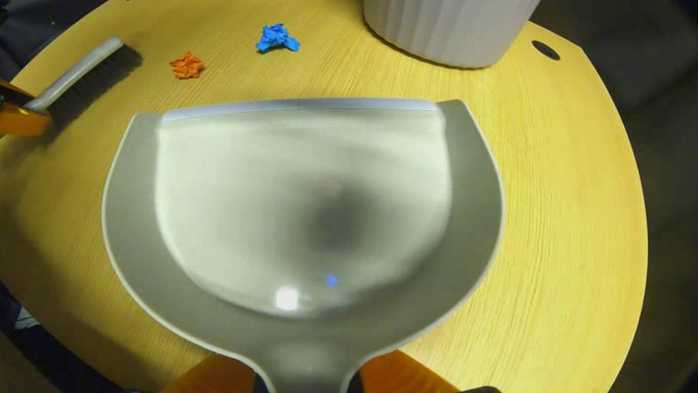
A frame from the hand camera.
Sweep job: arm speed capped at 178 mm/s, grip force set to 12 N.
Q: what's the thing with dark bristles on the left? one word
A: Brush
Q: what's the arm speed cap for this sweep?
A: The arm speed is capped at 178 mm/s.
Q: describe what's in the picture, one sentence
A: An orange-fingered gripper holds a grey dustpan over a yellow wood-grain table with crumpled orange and blue scraps, a bristled tool at the left and a white ribbed container at the back.
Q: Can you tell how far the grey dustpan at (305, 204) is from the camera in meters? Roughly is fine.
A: Looks like 0.16 m.
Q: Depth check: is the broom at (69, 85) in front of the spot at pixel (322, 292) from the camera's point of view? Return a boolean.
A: False
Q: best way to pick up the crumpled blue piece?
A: Pinch it lightly from above.
